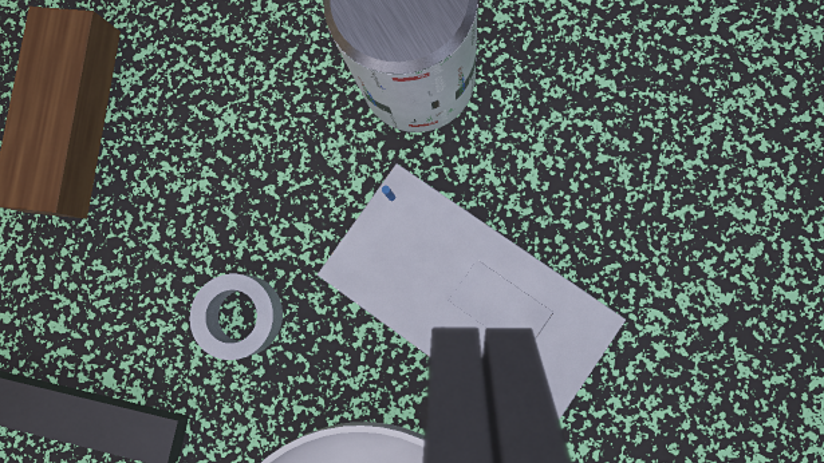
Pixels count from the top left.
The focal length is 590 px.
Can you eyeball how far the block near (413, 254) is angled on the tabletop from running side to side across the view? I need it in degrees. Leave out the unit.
35
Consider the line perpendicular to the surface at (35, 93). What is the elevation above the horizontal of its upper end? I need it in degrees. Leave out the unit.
90
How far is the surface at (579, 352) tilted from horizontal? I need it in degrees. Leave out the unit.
0
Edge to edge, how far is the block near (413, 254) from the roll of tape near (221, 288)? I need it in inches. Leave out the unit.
1.3
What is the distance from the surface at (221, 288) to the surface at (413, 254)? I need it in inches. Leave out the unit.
4.7
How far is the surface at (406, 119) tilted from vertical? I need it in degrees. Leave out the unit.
0
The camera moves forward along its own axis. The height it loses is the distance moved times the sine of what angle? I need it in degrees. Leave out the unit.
82
